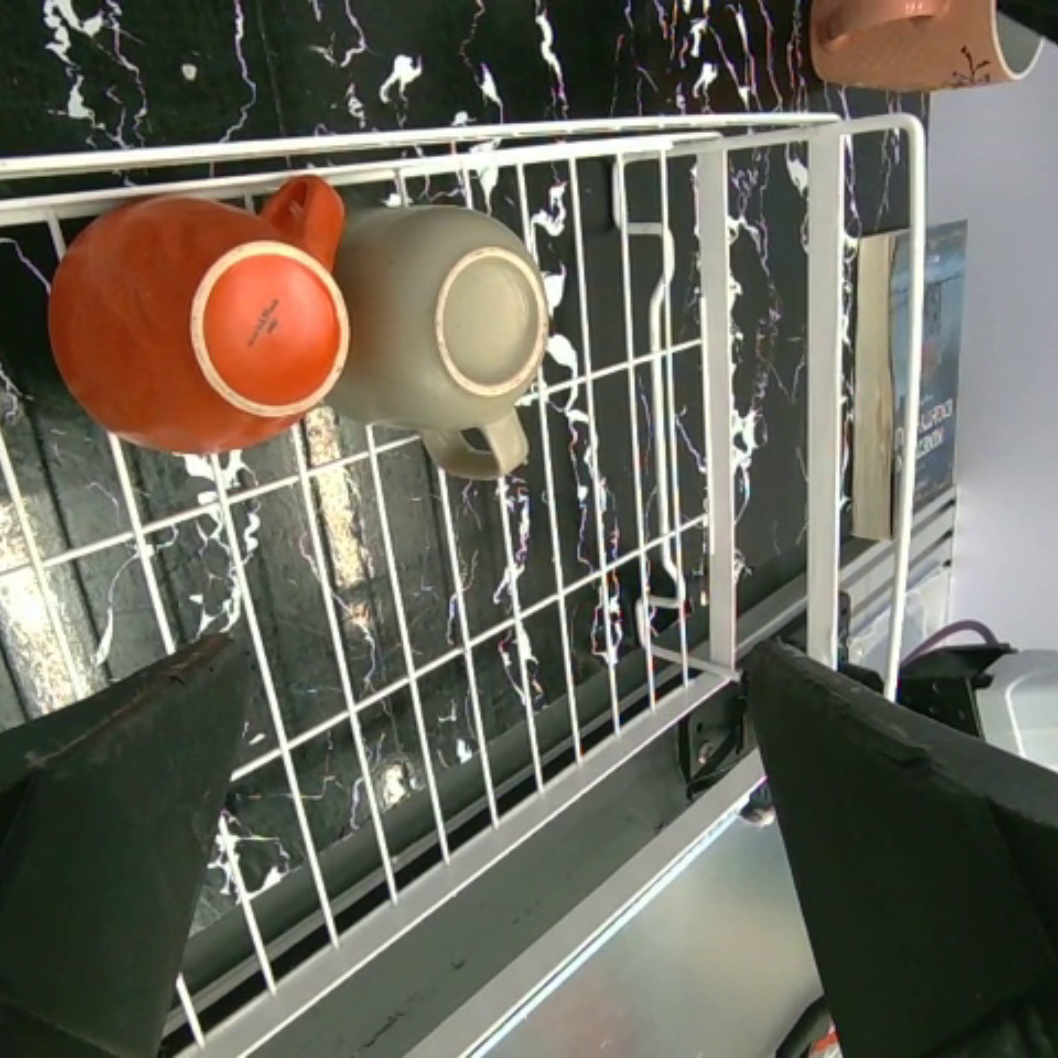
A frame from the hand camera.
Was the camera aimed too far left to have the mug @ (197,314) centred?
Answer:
no
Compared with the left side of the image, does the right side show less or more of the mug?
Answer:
less
